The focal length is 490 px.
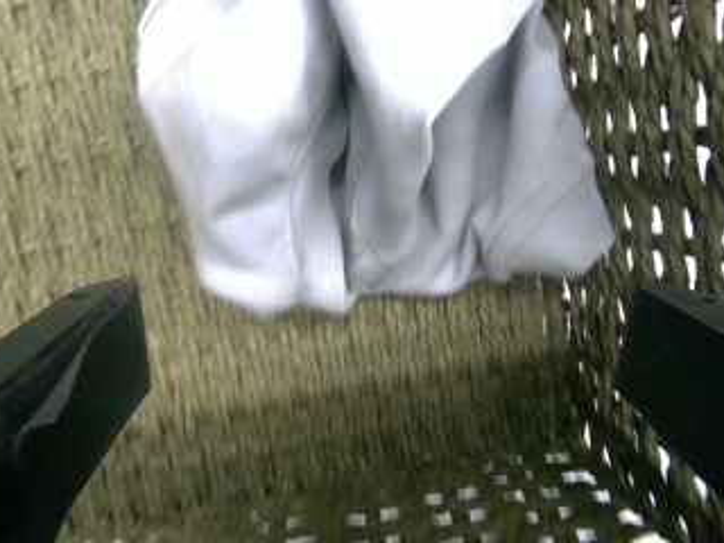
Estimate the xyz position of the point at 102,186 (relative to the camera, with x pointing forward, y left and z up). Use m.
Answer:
(0.161, 0.088, 0.029)

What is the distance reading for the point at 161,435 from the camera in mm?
177

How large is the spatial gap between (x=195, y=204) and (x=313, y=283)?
0.131ft

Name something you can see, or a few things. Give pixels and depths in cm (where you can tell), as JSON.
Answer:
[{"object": "basket floor", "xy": [1, 170], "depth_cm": 15.6}, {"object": "cloth", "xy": [365, 145]}]

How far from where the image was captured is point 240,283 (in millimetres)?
134

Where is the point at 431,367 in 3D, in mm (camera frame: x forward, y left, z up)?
(185, -25, -36)

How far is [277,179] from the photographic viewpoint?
129 millimetres

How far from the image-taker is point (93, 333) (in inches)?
2.76

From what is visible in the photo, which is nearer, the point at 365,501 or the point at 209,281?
the point at 209,281

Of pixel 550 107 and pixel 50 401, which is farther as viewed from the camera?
pixel 550 107

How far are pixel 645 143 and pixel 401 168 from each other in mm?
59

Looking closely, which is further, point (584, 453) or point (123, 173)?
point (584, 453)

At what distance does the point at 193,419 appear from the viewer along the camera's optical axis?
0.18m

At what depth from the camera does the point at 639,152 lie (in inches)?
4.87

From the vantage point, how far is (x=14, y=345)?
0.06 metres

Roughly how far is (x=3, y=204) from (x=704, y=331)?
0.19 meters

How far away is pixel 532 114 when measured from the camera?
135 mm
